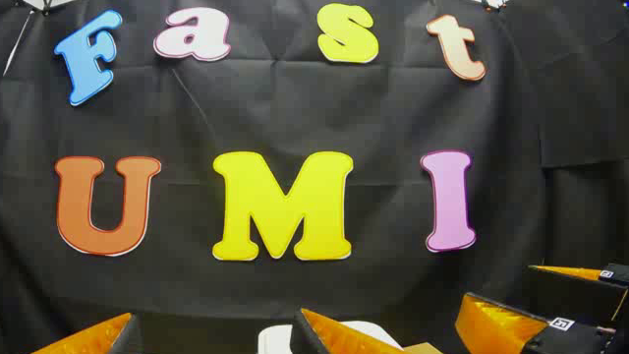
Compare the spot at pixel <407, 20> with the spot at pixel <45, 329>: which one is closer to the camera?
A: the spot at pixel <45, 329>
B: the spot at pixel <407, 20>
A
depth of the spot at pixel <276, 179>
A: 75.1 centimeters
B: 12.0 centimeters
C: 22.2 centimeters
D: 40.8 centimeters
A
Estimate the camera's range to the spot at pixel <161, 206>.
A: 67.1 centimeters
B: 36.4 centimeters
A
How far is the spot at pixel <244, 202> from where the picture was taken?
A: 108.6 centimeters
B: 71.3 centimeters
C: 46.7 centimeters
B
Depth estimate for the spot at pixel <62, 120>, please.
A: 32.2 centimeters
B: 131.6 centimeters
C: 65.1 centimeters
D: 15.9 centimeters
C
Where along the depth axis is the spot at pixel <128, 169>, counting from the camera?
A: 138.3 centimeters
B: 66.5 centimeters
B
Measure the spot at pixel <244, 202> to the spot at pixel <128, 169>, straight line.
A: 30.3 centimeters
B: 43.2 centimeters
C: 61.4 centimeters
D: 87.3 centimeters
A
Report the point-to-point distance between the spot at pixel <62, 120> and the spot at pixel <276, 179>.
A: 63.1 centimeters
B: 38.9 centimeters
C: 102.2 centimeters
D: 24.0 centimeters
A
